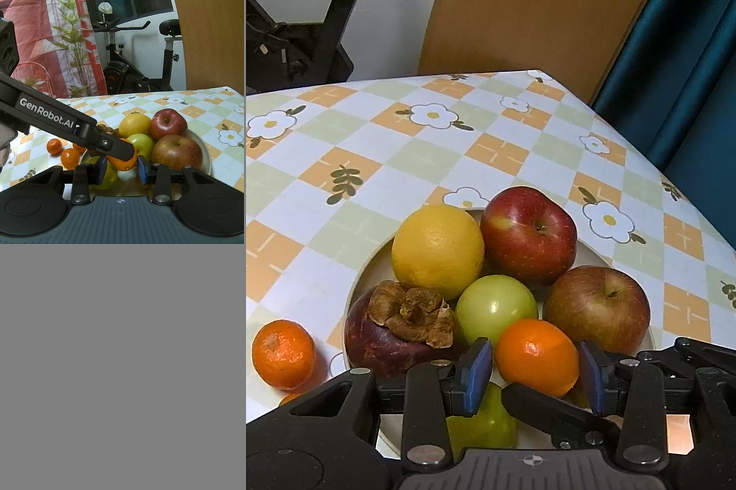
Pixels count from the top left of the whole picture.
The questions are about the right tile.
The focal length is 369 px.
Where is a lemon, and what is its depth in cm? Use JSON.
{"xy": [438, 246], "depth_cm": 19.2}
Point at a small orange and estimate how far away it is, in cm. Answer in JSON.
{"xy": [535, 361], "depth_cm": 14.7}
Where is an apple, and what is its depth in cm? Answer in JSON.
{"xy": [528, 234], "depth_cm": 21.5}
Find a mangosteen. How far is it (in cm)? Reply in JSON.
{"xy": [393, 328], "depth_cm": 14.5}
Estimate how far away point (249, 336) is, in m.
0.17
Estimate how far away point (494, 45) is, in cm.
50.9
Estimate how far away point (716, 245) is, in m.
0.40
